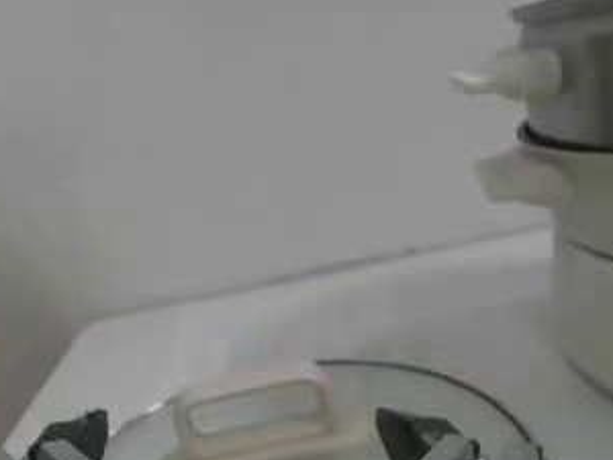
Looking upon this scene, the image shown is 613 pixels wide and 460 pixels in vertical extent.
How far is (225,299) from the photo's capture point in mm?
709

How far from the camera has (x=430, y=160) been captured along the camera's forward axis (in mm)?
704

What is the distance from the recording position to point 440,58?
681 millimetres

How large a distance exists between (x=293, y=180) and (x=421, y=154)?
0.13 metres

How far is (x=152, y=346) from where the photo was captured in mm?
621

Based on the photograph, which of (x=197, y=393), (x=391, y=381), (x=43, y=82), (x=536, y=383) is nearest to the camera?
(x=197, y=393)

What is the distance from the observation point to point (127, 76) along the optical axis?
676mm

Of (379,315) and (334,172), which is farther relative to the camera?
(334,172)

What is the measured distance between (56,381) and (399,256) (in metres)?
0.37

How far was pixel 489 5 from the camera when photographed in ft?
2.20

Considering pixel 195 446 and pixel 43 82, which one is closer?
pixel 195 446

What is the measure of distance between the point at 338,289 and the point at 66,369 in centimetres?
27.3

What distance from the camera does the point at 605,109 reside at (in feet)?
1.13

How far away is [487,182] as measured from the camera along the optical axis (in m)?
0.42

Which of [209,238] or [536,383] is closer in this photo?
[536,383]

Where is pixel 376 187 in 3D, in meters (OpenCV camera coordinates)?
(0.069, -0.043, 0.709)

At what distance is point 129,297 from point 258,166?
8.02 inches

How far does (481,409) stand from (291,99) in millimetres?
380

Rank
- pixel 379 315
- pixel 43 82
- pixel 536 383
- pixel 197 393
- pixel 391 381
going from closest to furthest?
pixel 197 393 < pixel 536 383 < pixel 391 381 < pixel 379 315 < pixel 43 82

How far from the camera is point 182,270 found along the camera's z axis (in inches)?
28.50

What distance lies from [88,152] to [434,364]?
1.371ft

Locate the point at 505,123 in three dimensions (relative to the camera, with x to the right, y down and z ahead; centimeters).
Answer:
(18.9, -10.2, 69.7)

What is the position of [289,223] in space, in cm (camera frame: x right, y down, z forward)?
(-2.0, -0.6, 71.5)
